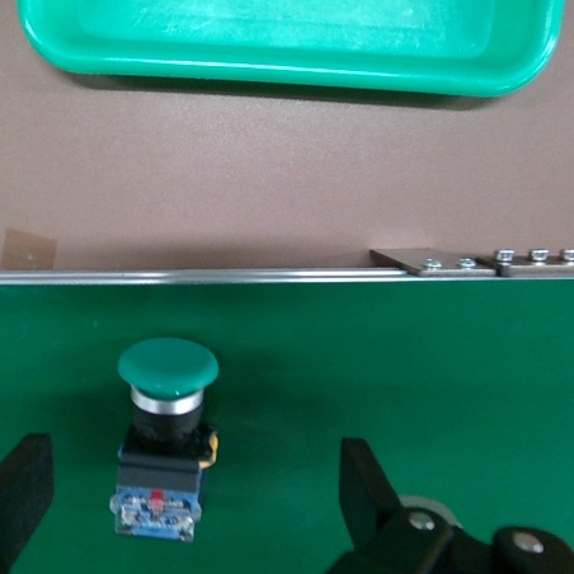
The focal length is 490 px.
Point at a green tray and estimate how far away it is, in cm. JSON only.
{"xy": [440, 28], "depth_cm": 24.7}
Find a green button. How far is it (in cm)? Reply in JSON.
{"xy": [166, 367], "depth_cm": 19.3}
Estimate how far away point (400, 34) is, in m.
0.248
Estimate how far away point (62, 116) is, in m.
0.259
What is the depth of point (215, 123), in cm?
25.9
